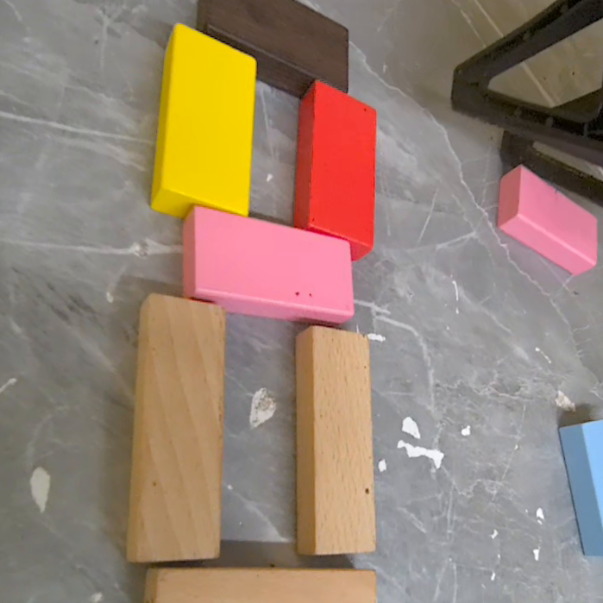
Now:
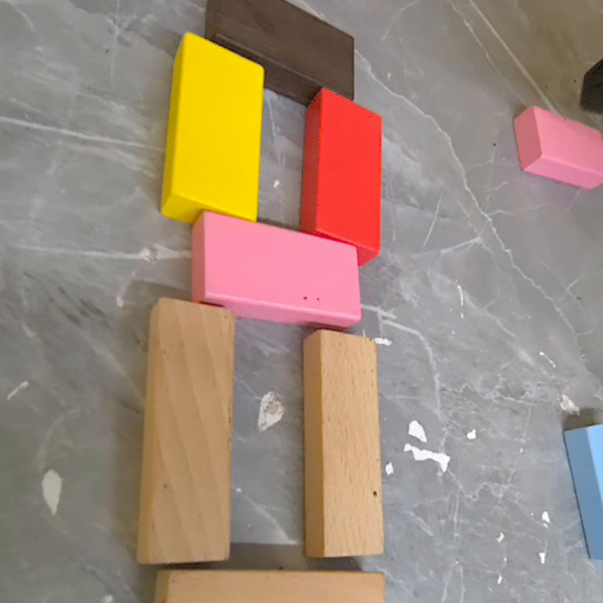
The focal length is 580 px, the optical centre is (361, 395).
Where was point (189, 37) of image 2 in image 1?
[180, 28]
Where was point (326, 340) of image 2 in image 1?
[319, 336]
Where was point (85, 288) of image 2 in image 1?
[74, 284]
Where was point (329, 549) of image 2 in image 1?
[320, 547]
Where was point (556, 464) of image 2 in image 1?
[551, 461]
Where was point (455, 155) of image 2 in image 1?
[451, 149]
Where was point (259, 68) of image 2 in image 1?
[251, 60]
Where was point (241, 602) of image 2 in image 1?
[231, 600]
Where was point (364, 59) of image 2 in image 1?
[359, 51]
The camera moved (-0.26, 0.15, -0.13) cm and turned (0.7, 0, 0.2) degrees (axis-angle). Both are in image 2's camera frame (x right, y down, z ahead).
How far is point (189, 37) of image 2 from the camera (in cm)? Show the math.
In image 1: (180, 28)
Lens distortion: small, but non-square pixels can throw off triangulation
Estimated depth ≈ 20.1 cm
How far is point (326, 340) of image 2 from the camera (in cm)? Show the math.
In image 1: (319, 336)
Lens distortion: small
Without the rotation = (319, 336) rotated by (-0.7, 0, -0.2) degrees = (319, 343)
Shift in x = 319 - 326 = -7 px, too small to triangulate
Estimated depth ≈ 20.7 cm
